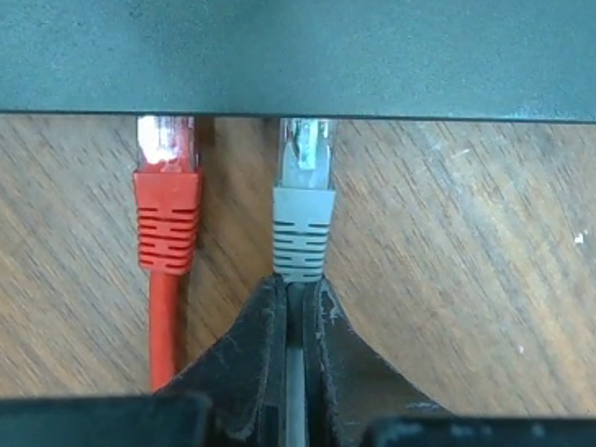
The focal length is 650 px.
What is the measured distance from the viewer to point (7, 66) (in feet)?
0.383

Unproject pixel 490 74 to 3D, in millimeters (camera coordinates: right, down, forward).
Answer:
(36, -28, 119)

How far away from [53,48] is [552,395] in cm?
13.9

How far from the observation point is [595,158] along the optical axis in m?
0.149

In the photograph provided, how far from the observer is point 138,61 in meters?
0.117

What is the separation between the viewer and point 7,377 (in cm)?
15.5

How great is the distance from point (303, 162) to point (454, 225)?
0.042 m

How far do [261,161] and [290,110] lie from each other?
28 mm

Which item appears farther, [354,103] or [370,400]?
[354,103]

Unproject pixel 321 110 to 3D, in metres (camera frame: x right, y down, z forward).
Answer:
(0.004, -0.021, 0.121)

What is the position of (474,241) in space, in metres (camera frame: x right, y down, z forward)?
(0.041, 0.004, 0.152)

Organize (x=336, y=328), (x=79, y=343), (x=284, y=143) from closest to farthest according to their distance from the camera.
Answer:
(x=336, y=328) < (x=284, y=143) < (x=79, y=343)

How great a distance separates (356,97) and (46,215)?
0.077m

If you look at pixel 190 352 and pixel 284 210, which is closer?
pixel 284 210

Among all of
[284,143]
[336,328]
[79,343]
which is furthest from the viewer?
[79,343]

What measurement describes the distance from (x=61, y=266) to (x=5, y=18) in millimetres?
58

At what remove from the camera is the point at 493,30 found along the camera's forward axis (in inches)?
4.61

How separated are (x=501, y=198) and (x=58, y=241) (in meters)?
0.103

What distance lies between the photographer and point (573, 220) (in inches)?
5.97

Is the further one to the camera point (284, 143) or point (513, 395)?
point (513, 395)

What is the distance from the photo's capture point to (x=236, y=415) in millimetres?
75

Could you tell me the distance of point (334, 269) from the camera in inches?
5.99

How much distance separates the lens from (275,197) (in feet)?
0.442
